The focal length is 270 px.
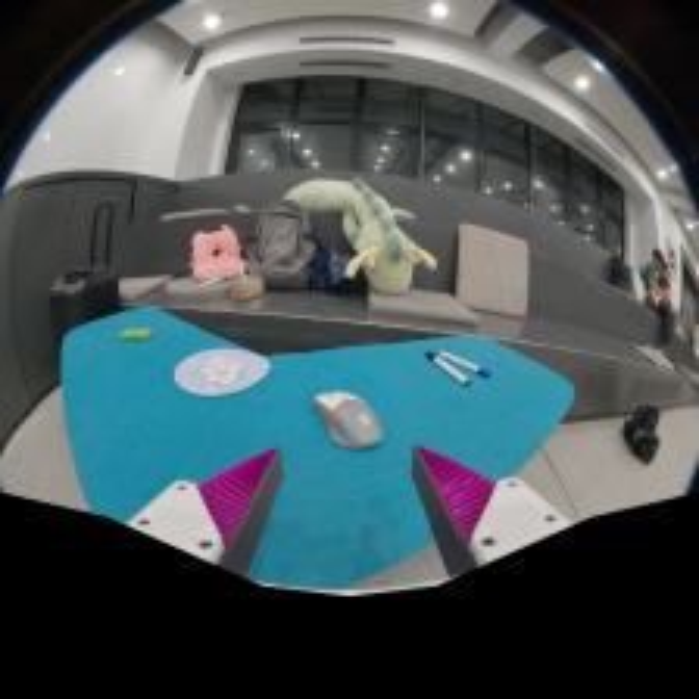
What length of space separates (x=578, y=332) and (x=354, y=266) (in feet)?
4.861

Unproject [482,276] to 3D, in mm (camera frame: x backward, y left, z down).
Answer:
(-1308, -708, -387)

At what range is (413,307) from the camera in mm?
1034

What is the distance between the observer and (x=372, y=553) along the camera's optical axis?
0.206 m

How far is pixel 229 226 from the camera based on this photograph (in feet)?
4.302

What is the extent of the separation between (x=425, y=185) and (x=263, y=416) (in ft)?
6.548

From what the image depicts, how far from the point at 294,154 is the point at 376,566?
319.1 cm

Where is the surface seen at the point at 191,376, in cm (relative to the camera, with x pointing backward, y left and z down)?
(-46.0, 30.2, 5.3)

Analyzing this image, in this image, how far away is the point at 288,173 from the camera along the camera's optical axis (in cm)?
168.3

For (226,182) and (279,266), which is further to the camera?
(226,182)

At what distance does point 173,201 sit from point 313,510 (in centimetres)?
241.2

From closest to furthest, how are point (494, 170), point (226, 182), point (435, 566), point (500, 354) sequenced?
point (435, 566)
point (500, 354)
point (226, 182)
point (494, 170)

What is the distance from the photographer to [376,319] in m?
0.940

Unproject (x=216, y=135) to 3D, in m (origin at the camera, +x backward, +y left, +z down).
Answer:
(-1.939, 1.421, -2.273)

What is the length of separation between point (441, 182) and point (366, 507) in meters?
3.117

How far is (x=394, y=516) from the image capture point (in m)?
0.250

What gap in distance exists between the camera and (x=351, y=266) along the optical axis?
1.031 metres

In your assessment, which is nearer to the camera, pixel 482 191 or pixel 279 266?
pixel 279 266

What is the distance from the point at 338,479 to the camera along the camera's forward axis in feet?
0.974

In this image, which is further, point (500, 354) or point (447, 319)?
point (447, 319)

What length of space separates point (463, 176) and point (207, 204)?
8.592 feet

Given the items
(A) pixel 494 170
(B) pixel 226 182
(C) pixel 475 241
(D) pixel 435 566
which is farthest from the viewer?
(A) pixel 494 170

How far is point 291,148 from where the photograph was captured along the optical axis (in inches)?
90.53
